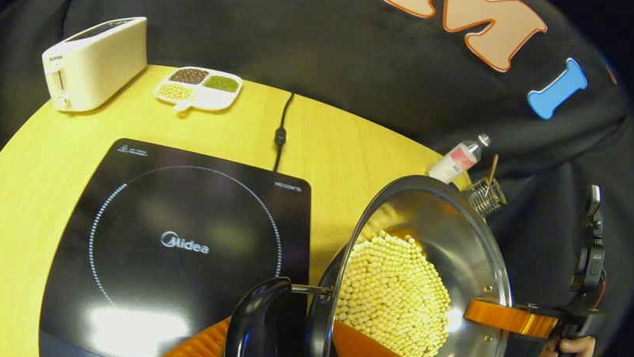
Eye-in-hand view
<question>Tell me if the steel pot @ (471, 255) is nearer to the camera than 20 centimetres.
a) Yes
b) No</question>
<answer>b</answer>
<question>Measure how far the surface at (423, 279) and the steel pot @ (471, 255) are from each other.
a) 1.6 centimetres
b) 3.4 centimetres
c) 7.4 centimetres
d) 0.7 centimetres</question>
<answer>c</answer>
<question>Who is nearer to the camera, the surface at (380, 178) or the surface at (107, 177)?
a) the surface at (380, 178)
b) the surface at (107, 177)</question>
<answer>b</answer>
